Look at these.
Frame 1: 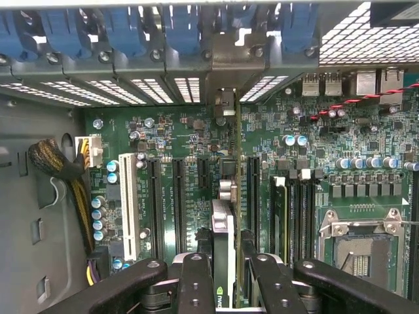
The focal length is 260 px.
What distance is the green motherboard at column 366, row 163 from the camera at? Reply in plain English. The distance between the camera and the green motherboard at column 366, row 163 comes out to 21.6 centimetres.
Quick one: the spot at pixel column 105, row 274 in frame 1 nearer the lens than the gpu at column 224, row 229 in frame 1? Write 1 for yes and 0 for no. 0
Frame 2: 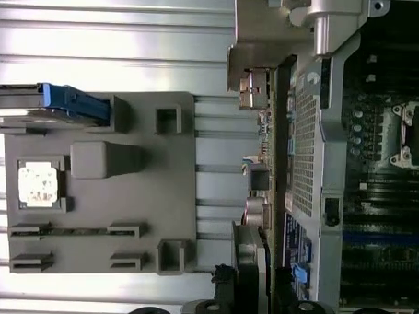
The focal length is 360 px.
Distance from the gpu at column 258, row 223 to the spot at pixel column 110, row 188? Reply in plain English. Going straight from the spot at pixel column 110, row 188 to the gpu at column 258, row 223 covers 30.6 centimetres.
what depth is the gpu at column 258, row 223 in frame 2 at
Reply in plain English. The image puts the gpu at column 258, row 223 in frame 2 at a depth of 15.1 centimetres.
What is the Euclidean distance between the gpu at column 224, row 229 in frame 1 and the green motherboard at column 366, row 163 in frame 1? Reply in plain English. A string stretched from the gpu at column 224, row 229 in frame 1 to the green motherboard at column 366, row 163 in frame 1 would measure 15.1 centimetres.
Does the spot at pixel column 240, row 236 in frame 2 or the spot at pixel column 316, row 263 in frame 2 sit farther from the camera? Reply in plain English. Between the spot at pixel column 240, row 236 in frame 2 and the spot at pixel column 316, row 263 in frame 2, the object deeper in the scene is the spot at pixel column 316, row 263 in frame 2.
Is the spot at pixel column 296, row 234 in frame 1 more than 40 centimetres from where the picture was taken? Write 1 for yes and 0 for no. 0
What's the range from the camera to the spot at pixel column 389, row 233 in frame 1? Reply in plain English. Measured from the camera, the spot at pixel column 389, row 233 in frame 1 is 22.2 centimetres away.
